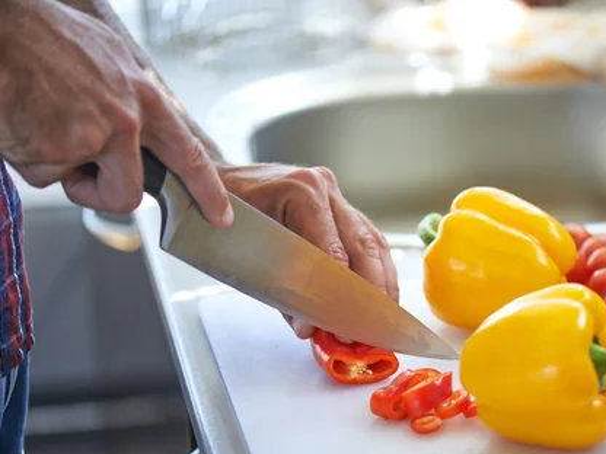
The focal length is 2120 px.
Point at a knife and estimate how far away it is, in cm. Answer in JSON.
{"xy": [281, 268], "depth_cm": 128.3}
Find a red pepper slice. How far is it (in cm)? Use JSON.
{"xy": [351, 360], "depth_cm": 126.2}
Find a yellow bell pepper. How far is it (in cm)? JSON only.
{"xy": [558, 367], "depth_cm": 117.7}
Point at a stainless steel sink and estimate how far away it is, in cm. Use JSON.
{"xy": [541, 143], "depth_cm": 188.2}
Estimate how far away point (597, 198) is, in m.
1.855
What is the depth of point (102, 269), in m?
1.769
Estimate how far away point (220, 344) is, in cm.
131.6
